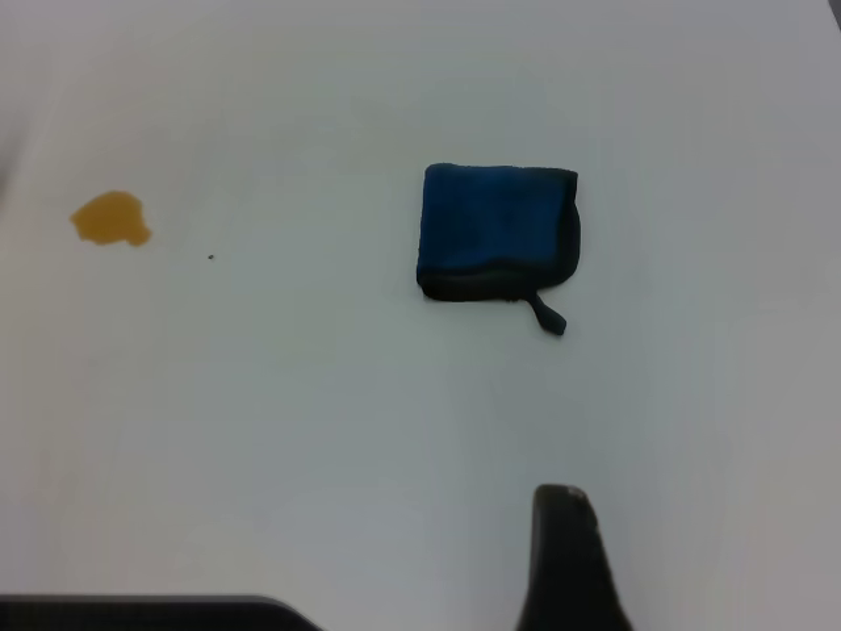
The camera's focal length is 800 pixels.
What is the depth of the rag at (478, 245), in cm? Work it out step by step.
Physical size: about 11.2 cm
Endpoints: (420, 241), (578, 254)
Size in pixels = sqrt((578 - 420)^2 + (254 - 241)^2) = 159 px
Distance from the camera = focal length * physical size / size in pixels = 800 * 11.2 / 159 = 56.4 cm
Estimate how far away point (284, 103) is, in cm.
67.1
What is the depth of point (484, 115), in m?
0.65
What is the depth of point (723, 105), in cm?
64.2
